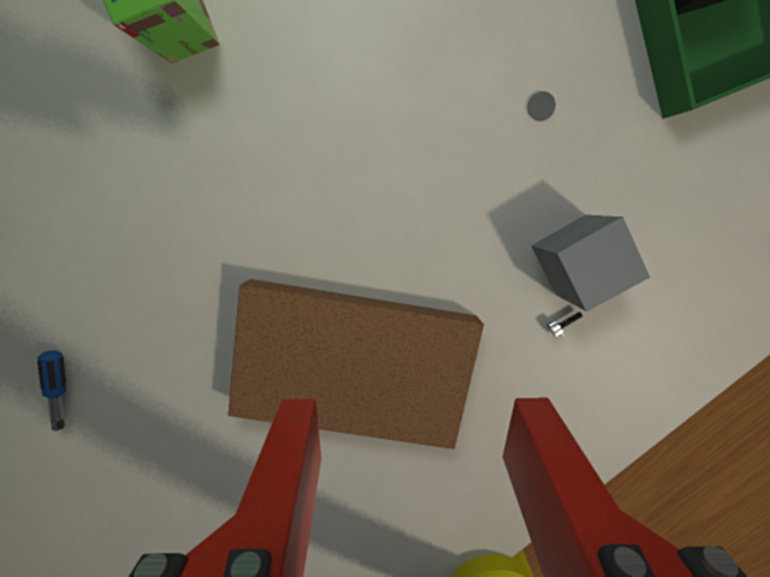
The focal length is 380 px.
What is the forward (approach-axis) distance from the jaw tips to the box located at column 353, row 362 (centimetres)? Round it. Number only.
17
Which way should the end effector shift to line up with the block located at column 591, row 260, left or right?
right
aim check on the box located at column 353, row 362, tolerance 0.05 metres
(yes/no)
no
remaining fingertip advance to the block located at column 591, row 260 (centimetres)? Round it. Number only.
17
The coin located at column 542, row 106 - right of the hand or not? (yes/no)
yes
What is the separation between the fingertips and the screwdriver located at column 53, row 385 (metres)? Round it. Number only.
0.36
